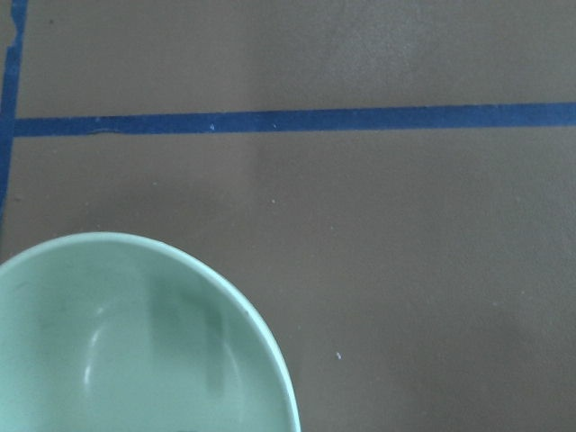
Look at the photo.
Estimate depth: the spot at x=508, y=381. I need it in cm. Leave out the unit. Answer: 16
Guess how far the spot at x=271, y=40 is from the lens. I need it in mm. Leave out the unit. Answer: 196
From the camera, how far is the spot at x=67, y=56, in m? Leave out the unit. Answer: 0.21
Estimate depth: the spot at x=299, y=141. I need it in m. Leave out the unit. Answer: 0.19
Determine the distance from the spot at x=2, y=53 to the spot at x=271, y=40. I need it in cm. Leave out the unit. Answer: 15
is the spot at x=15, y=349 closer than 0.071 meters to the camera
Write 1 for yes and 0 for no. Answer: 0
